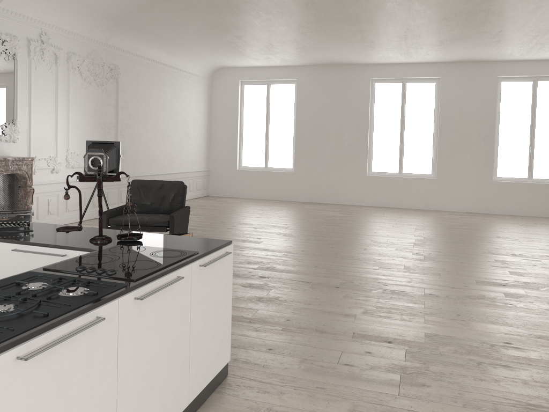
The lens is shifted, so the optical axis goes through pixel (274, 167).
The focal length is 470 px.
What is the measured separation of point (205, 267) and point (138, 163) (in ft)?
27.8

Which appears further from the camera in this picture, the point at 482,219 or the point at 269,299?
the point at 482,219

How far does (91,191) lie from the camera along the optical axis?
9.21m

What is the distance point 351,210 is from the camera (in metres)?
11.8

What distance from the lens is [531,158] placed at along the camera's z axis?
11782 millimetres

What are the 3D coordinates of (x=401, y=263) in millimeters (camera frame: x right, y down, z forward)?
(1693, 1275, 6326)

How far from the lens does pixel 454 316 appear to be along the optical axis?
4.34 metres

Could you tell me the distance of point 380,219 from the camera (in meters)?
10.3

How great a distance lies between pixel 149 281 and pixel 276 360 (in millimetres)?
1568

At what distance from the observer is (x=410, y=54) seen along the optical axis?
11.3m

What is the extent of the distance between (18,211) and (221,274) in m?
1.62

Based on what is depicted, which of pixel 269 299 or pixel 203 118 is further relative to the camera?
pixel 203 118

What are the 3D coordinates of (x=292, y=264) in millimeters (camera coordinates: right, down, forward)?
(238, 1242, 6093)

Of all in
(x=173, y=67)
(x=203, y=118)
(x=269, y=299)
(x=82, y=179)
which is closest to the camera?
(x=82, y=179)

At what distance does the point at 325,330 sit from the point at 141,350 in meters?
2.15

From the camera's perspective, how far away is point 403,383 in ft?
10.0

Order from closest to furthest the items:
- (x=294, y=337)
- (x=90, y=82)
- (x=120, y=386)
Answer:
1. (x=120, y=386)
2. (x=294, y=337)
3. (x=90, y=82)

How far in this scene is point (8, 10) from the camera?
7195mm

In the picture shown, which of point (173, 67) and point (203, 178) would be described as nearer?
point (173, 67)

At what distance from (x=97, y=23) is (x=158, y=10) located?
4.72 ft

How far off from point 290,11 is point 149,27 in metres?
3.08

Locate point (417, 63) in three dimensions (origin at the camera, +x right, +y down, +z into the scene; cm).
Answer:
(375, -273, 1239)

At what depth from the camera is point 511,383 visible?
3098 millimetres
